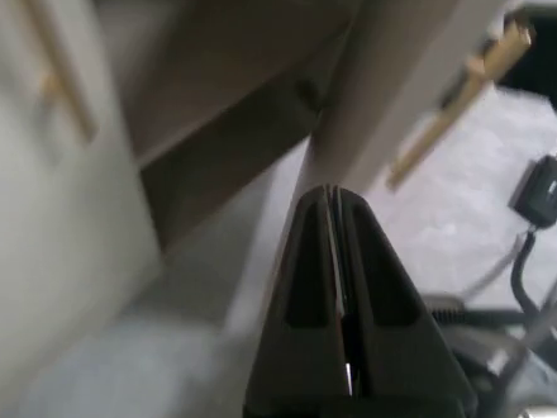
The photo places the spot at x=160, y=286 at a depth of 790 millimeters.
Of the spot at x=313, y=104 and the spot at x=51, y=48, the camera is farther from the spot at x=313, y=104.
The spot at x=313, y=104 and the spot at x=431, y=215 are 419 millimeters apart.
